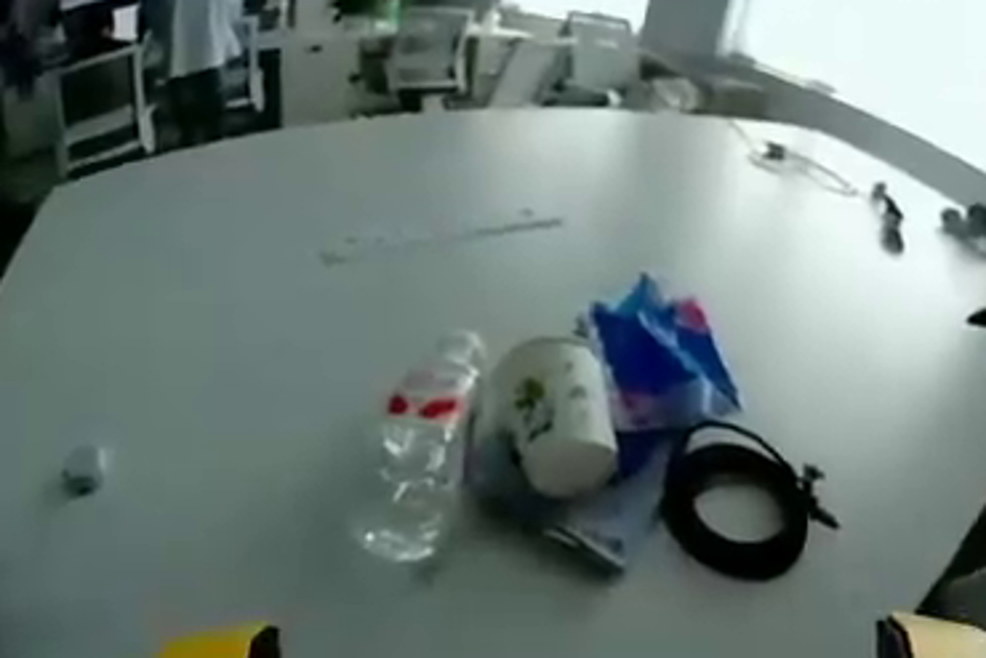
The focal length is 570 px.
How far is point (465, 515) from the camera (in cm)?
33.4
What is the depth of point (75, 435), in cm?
31.4
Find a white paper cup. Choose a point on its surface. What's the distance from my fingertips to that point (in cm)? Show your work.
Where the fingertips would meet: pixel (550, 610), depth ~ 12.4 cm
White paper cup: pixel (550, 382), depth ~ 33.2 cm
Ahead = object depth - fingertip depth = 33.2 - 12.4 = 20.8 cm
Right of the fingertips ~ -0.4 cm
Down from the fingertips ~ -5.7 cm
Total distance = sqrt(ahead**2 + right**2 + down**2) = sqrt(20.8**2 + (-0.4)**2 + (-5.7)**2) = 21.6 cm
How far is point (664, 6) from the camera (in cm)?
259.8
